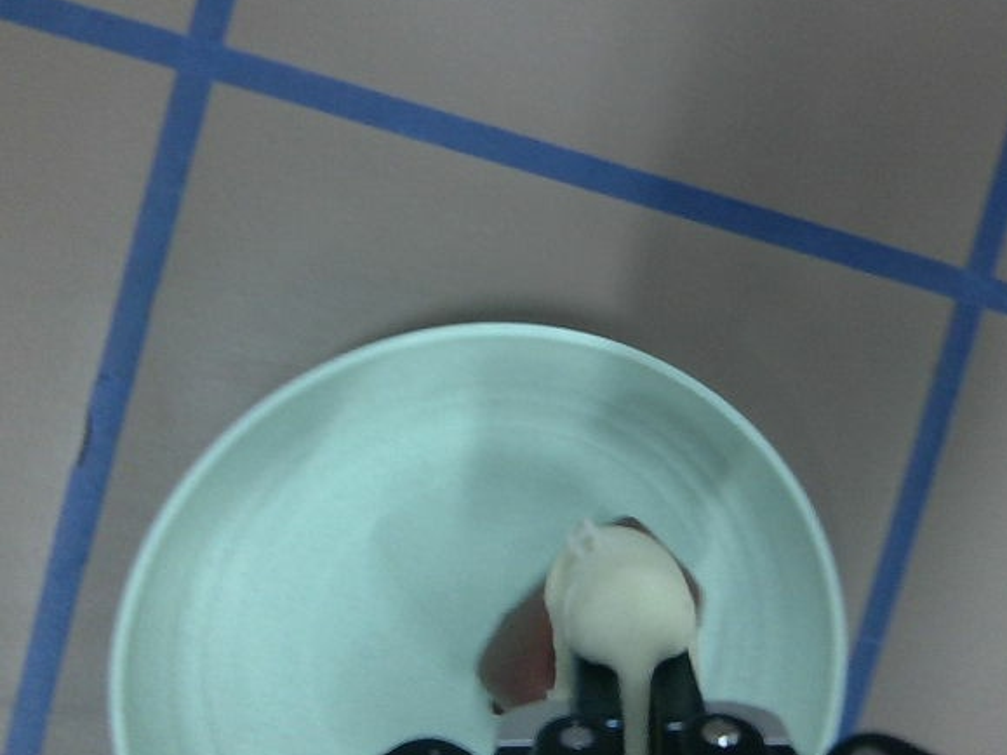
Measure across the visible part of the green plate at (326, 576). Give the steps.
Physical size ≈ 18.3 cm
Edge pixels: (131, 578), (819, 528)
Size in pixels = √((819 − 131)² + (578 − 528)²) = 690 px
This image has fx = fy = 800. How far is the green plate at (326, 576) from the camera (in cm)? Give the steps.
Depth = focal length × physical size / size in pixels = 800 × 18.3 / 690 = 21.2 cm
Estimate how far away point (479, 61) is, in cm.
23.1
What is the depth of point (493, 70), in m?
0.23
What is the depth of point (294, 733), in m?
0.23
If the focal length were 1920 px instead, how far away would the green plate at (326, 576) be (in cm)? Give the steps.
Depth = focal length × physical size / size in pixels = 1920 × 18.3 / 690 = 50.9 cm
